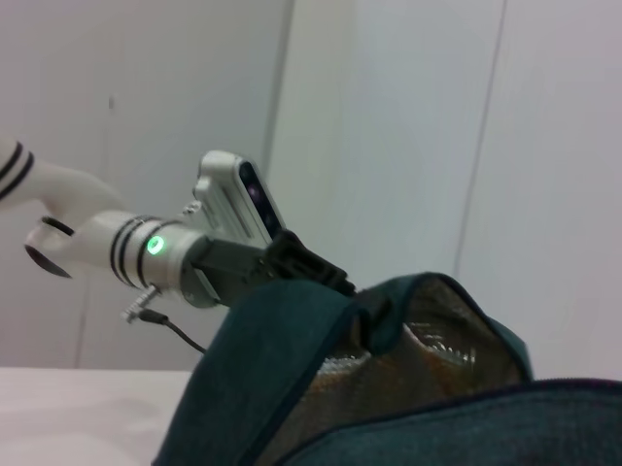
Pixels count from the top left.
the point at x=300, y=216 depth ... 45.0 inches
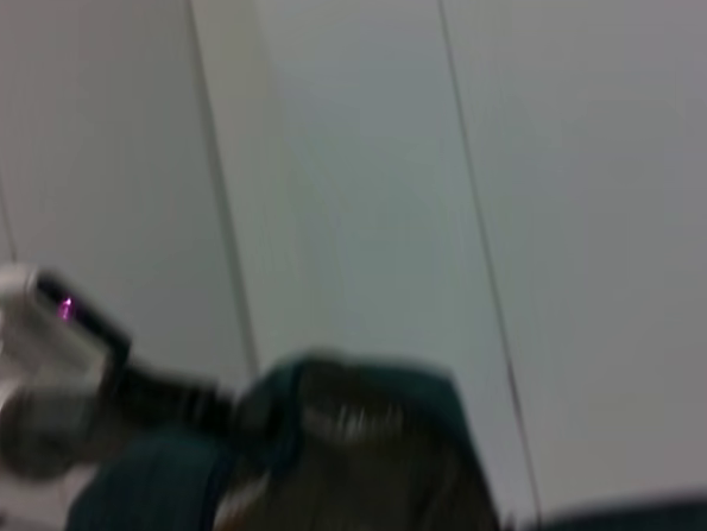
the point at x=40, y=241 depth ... 52.3 inches
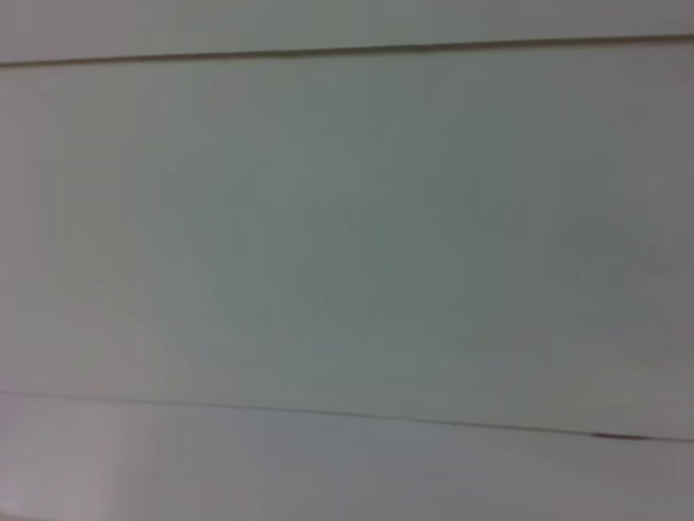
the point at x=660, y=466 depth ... 22.3 inches
